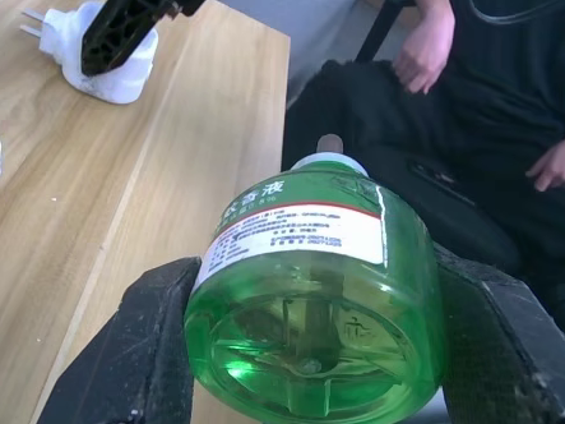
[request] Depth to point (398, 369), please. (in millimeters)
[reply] Maybe 80 millimeters.
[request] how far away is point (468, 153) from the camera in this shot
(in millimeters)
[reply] About 942 millimeters.
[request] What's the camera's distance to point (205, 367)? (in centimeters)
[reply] That's 8.6 centimeters.
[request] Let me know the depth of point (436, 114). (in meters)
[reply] Roughly 0.935 meters from the viewpoint.
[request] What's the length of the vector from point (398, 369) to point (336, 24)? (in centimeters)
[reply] About 97.6 centimeters.
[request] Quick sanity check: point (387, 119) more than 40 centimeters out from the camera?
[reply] Yes
